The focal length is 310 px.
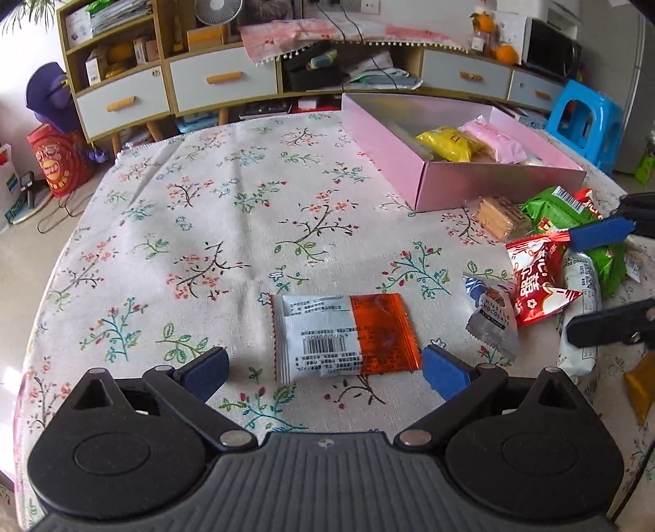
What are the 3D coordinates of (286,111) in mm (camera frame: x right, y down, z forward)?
(-137, -604, 979)

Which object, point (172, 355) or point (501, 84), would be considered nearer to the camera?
point (172, 355)

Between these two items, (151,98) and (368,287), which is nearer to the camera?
(368,287)

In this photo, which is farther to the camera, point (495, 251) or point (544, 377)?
point (495, 251)

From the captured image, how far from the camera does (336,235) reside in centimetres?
21.3

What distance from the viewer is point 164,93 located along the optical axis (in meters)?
0.801

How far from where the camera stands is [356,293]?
179mm

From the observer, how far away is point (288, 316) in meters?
0.164

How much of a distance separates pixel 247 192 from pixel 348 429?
0.205 metres

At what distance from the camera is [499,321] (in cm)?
14.4

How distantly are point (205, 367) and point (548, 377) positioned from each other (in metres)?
0.126

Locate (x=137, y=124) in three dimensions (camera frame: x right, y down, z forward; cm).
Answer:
(-68.3, -56.3, 85.5)

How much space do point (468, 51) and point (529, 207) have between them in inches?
45.42

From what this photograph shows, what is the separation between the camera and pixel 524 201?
9.80 inches

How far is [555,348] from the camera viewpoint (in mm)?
146

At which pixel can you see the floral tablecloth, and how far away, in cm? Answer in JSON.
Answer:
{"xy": [229, 213], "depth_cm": 23.0}

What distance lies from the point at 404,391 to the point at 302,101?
1.111 meters

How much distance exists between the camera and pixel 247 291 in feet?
0.587
